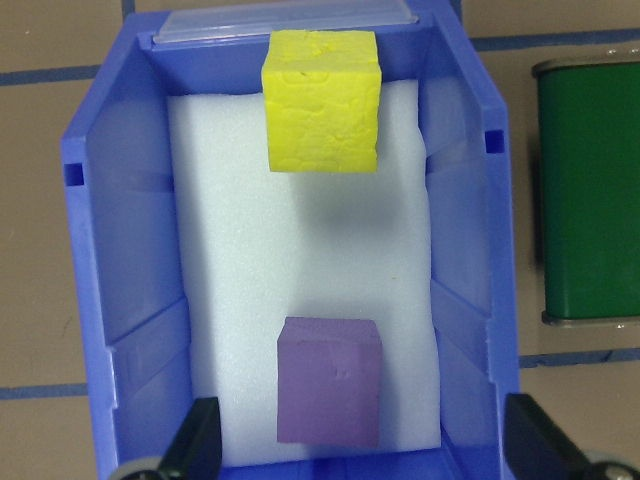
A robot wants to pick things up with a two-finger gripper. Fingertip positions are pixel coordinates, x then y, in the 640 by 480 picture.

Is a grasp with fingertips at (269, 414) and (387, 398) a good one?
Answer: Yes

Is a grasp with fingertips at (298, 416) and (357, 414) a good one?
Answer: No

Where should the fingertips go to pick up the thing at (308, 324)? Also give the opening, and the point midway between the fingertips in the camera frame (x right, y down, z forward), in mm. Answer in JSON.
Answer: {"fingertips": [[266, 372], [392, 375]], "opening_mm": 80, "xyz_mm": [3, 84, 291]}

